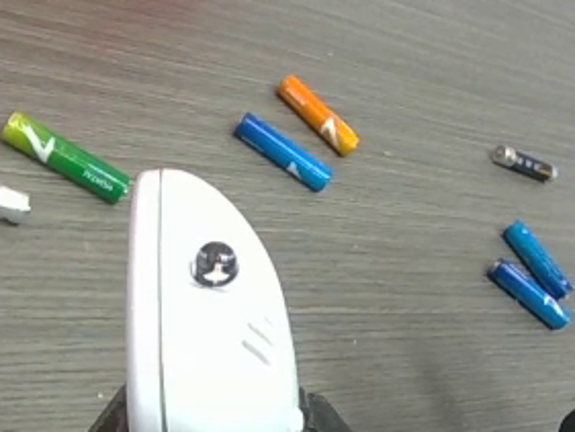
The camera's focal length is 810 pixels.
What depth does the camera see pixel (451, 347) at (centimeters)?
32.3 centimetres
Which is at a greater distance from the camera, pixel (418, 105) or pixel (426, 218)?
Pixel (418, 105)
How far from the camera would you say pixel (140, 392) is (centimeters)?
8.2 centimetres
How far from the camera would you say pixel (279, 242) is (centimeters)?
30.3 centimetres
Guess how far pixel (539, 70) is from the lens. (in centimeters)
56.7 centimetres
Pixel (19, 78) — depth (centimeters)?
27.9 centimetres
